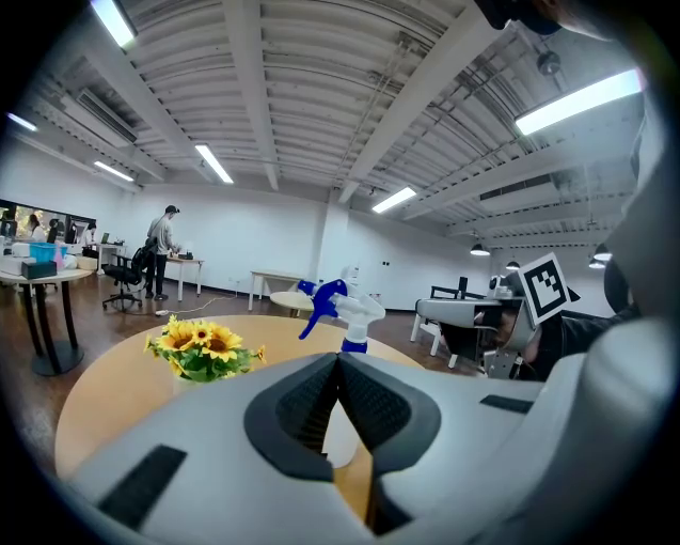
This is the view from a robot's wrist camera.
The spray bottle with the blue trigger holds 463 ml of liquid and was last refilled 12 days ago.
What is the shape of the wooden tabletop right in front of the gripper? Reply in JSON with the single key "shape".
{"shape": "round"}
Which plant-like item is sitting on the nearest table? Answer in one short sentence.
A pot of yellow sunflowers is on the nearest table.
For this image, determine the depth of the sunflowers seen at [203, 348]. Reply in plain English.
Estimated at 0.21 metres.
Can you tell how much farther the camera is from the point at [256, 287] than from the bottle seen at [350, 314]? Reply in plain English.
That's about 3.47 metres.
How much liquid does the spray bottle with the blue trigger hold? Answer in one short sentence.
The spray bottle holds 463 ml of liquid.
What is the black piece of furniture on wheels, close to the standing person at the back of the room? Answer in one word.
Chair
